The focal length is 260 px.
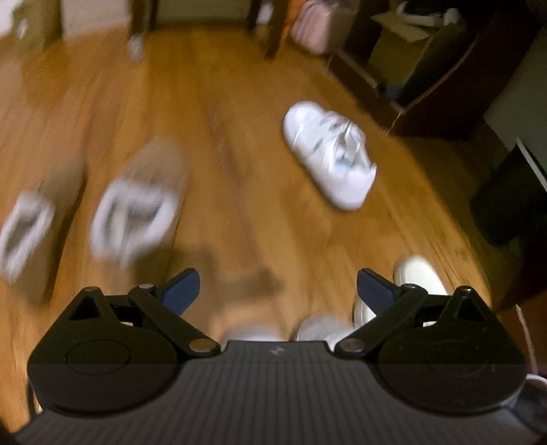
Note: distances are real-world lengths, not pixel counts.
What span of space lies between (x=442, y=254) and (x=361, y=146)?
28.3 centimetres

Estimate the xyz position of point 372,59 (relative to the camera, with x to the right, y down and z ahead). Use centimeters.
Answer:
(32.1, -50.5, 68.3)

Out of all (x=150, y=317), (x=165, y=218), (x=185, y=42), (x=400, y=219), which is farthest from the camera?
(x=185, y=42)

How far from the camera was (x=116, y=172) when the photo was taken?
14.58 inches

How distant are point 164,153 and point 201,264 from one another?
0.174 metres

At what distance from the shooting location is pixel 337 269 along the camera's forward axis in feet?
1.223

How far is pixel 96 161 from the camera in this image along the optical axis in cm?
37.1

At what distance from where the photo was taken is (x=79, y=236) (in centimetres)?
29.9

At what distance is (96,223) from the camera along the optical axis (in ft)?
0.809

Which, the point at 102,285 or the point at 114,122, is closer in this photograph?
the point at 102,285

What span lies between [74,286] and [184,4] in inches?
40.70

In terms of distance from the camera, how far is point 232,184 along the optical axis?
1.359 ft

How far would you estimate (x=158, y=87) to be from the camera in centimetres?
51.1

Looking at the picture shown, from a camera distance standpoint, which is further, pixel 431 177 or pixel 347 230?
pixel 431 177

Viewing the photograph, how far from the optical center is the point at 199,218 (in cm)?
36.8

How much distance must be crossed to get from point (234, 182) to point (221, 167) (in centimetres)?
3.8

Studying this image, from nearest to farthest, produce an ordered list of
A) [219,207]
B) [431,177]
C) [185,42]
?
[219,207]
[431,177]
[185,42]

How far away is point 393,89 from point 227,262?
551 mm

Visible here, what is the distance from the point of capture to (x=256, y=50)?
2.378ft

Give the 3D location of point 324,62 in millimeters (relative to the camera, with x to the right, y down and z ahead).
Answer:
(177, -541, 786)

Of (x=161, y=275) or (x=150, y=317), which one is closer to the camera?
(x=150, y=317)

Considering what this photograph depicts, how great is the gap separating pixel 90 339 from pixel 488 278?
700 mm

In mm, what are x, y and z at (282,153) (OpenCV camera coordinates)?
(15, -115, 482)
